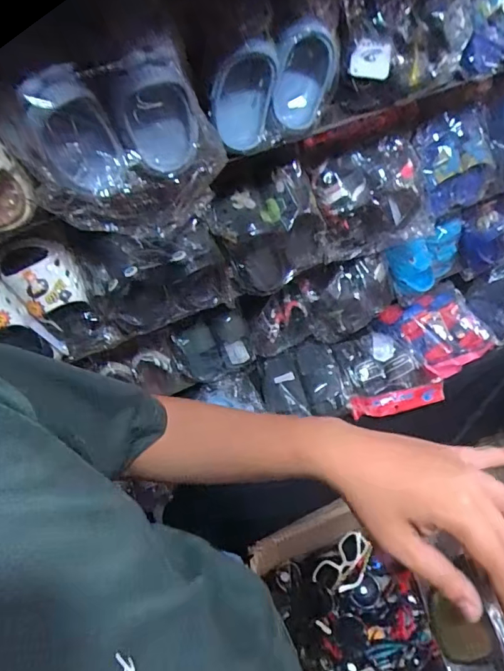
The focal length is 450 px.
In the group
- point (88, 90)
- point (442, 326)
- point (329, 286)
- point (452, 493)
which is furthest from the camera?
point (442, 326)

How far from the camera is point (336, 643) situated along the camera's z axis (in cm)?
84.8

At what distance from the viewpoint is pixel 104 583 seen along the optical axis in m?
0.24

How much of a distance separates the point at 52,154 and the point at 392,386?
74.6cm

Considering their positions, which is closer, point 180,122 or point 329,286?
point 180,122

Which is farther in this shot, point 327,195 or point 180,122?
point 327,195

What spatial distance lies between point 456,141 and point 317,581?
2.806ft

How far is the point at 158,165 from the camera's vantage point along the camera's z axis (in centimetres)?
50.2

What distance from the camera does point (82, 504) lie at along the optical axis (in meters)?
0.28

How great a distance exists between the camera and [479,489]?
317 millimetres

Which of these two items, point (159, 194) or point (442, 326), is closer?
point (159, 194)

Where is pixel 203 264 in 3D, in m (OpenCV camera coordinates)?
(-0.069, -0.102, 0.638)

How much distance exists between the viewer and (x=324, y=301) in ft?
2.95

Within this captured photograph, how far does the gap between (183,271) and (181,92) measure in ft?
0.77

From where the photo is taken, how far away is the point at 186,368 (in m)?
0.91

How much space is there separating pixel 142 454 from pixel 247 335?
50.0cm

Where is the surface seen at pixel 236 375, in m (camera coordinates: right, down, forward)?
(-0.033, 0.088, 1.005)

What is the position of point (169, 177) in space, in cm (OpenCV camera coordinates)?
(-9.4, -18.2, 51.4)

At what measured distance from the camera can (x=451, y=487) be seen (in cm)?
31.0

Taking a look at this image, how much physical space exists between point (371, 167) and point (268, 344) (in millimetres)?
405

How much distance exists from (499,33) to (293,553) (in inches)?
36.63

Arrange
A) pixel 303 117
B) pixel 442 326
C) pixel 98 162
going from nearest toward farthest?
pixel 98 162 < pixel 303 117 < pixel 442 326

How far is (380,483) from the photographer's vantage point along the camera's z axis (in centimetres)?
32.2
